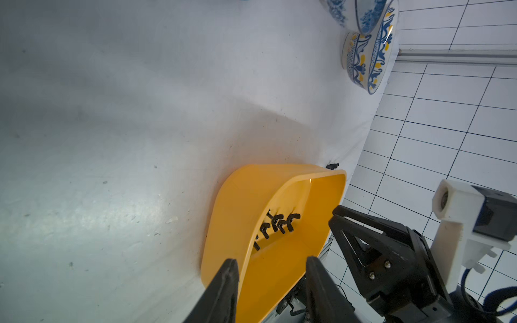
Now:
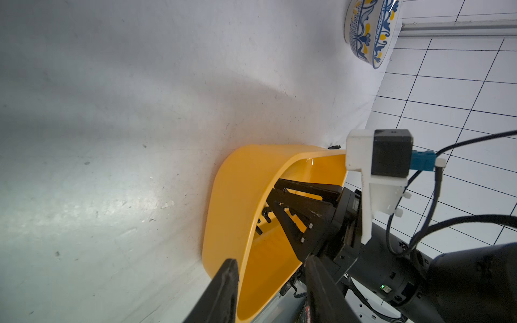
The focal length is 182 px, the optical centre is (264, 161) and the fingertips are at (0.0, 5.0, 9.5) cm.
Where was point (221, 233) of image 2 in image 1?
[220, 248]
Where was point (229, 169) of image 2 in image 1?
[230, 188]
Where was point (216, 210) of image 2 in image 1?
[216, 226]
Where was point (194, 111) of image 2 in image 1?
[201, 135]
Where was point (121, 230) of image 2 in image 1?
[128, 243]
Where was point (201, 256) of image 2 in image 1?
[199, 270]
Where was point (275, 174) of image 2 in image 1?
[275, 193]
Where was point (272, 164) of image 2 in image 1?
[272, 183]
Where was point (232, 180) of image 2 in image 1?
[232, 198]
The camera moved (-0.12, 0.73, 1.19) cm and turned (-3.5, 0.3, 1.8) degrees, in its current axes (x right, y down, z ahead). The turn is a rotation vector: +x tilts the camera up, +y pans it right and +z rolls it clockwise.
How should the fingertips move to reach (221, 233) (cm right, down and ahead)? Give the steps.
In image 1: (220, 248)
Lens distortion: small
Corrected for the turn = (220, 248) rotated by (3.5, -0.3, -1.8) degrees = (223, 236)
Disparity in y = 236 − 233 = 3 px, too small to triangulate
Depth ≈ 15.0 cm
Right of the camera ≈ -3.6 cm
Down from the camera ≈ 5.6 cm
From the fingertips = (right, down, depth) − fingertips = (-3.6, 5.6, 15.0) − (0.0, 5.0, 9.5) = (-3.6, 0.6, 5.5) cm
Between the fingers? no
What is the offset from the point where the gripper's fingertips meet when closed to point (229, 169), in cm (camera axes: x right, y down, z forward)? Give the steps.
In image 1: (230, 188)
Lens distortion: small
Corrected for the turn = (230, 188) rotated by (3.5, -0.3, -1.8) degrees = (230, 178)
Disparity in y = 178 − 169 = 9 px, too small to triangulate
Depth ≈ 15.4 cm
Right of the camera = (x − centre x) × depth / focal length = (229 − 264) × 15.4 / 182 = -3.0 cm
Down from the camera = (y − centre y) × depth / focal length = (169 − 161) × 15.4 / 182 = 0.7 cm
From the fingertips = (right, down, depth) − fingertips = (-3.0, 0.7, 15.4) − (0.0, 5.0, 9.5) = (-3.0, -4.3, 5.9) cm
Between the fingers? no
